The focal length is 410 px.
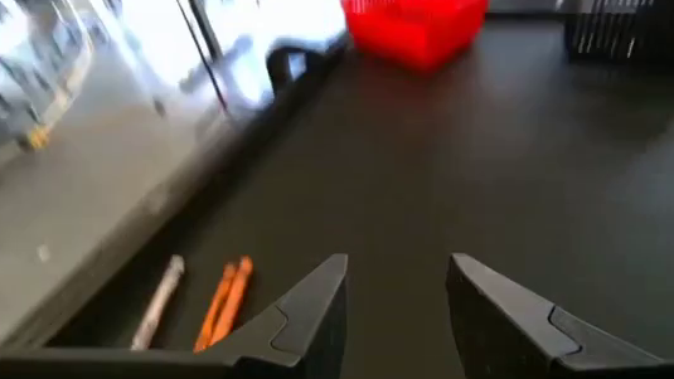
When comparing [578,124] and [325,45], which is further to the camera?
[325,45]

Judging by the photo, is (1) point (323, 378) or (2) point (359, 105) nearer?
(1) point (323, 378)

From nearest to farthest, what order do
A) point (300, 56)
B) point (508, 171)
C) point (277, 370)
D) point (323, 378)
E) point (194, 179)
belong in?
point (277, 370) → point (323, 378) → point (508, 171) → point (194, 179) → point (300, 56)

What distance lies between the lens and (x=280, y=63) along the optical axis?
1.641 feet

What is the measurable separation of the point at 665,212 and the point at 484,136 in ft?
0.452

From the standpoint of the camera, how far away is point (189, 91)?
2.650 metres

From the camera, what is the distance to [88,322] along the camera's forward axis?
27.2cm

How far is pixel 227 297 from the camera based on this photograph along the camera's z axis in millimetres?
266

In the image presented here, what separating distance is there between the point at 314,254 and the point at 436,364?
111mm

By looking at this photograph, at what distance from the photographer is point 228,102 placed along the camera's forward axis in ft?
7.812

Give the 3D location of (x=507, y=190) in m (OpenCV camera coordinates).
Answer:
(0.123, 0.001, 0.291)

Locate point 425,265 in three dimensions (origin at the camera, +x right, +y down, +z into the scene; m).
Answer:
(0.056, 0.048, 0.257)

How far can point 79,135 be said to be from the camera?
8.240 feet

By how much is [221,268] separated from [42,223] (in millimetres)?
2054

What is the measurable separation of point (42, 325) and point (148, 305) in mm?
64

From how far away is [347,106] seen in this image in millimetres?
422

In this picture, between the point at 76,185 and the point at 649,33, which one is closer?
the point at 649,33

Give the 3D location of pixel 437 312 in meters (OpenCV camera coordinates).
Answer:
(0.058, 0.071, 0.231)

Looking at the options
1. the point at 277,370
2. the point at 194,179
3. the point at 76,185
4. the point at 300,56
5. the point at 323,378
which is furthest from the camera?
the point at 76,185

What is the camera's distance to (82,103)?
2872 millimetres

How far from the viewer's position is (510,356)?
2.59 inches

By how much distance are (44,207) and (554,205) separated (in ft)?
7.679

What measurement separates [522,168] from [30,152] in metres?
2.934
